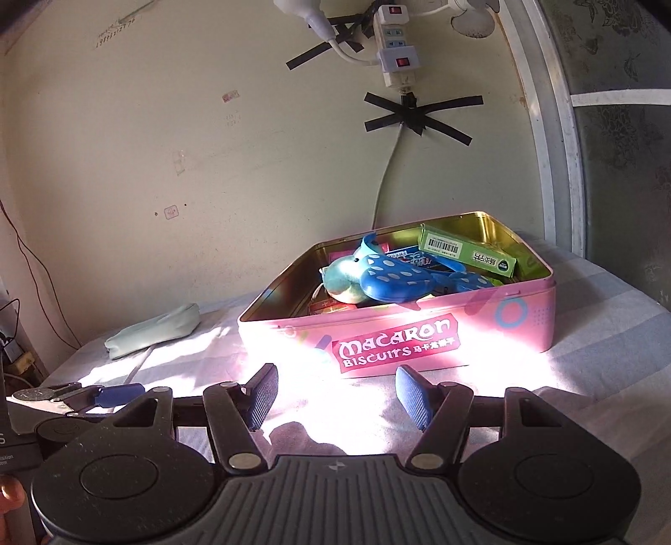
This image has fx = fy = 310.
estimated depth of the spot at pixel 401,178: 521 millimetres.
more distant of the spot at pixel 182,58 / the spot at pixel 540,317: The spot at pixel 182,58.
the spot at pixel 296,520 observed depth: 41 millimetres.
